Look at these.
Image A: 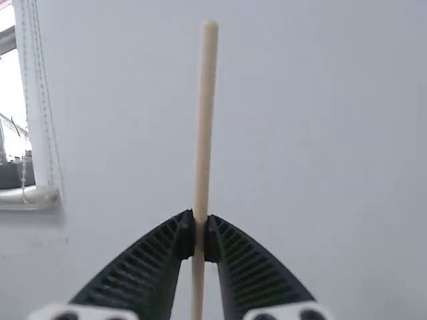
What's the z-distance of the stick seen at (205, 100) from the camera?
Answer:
~5 in
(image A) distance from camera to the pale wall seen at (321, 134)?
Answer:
~12 in
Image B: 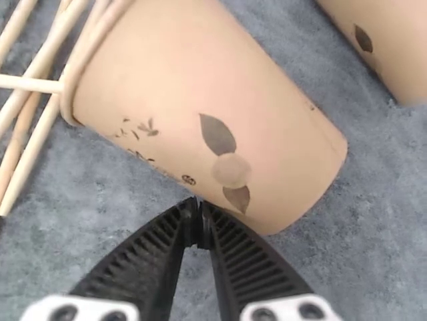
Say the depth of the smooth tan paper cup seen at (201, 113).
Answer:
~4 in
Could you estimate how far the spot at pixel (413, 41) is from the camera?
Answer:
~5 in
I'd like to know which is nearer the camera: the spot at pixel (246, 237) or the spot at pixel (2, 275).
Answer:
the spot at pixel (246, 237)
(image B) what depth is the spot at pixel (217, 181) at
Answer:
~5 in
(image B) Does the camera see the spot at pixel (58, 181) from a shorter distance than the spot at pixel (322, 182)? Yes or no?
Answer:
no
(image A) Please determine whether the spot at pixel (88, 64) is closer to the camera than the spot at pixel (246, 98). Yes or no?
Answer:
no
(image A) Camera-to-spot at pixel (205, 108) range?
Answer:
~5 in
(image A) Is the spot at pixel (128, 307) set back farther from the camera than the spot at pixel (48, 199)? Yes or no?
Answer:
no
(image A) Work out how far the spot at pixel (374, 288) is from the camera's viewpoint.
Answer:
~12 in
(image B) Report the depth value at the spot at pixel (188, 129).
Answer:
~4 in
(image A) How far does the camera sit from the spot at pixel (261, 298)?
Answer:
~3 in
